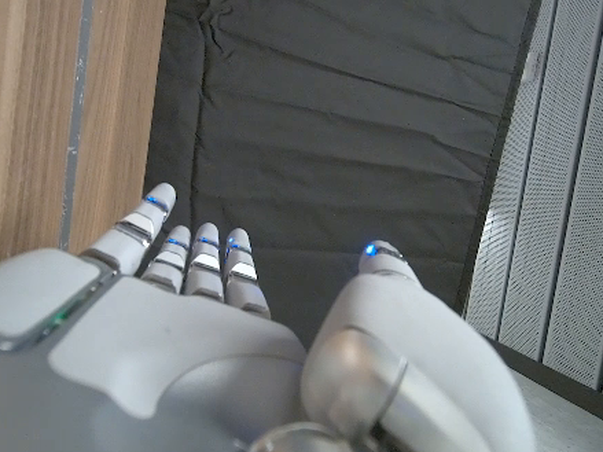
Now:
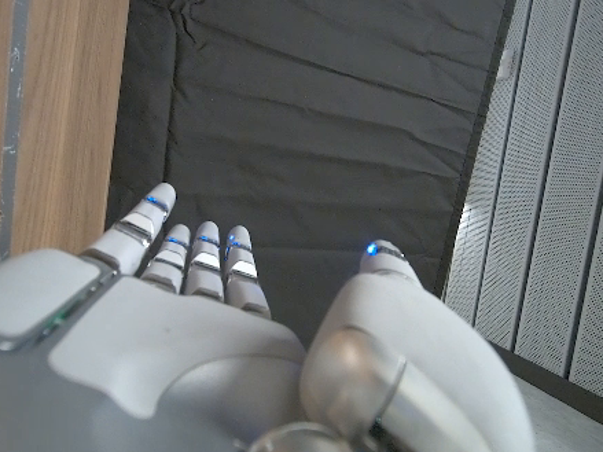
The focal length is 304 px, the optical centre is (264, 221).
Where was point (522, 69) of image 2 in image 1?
[547, 72]
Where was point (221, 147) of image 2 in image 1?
[246, 151]
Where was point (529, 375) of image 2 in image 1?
[558, 387]
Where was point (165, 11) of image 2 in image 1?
[194, 23]
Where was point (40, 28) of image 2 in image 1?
[98, 41]
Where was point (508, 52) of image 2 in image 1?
[533, 55]
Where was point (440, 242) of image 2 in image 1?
[463, 246]
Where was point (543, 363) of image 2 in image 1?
[574, 374]
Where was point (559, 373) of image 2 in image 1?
[592, 385]
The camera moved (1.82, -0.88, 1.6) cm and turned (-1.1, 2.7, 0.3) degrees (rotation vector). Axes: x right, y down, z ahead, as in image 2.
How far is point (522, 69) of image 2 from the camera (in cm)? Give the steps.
In image 1: (547, 72)
Lens distortion: small, but non-square pixels can throw off triangulation
Depth ≈ 139.2 cm
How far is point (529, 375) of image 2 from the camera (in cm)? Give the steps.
In image 1: (558, 387)
Lens distortion: small, but non-square pixels can throw off triangulation
Depth ≈ 124.7 cm
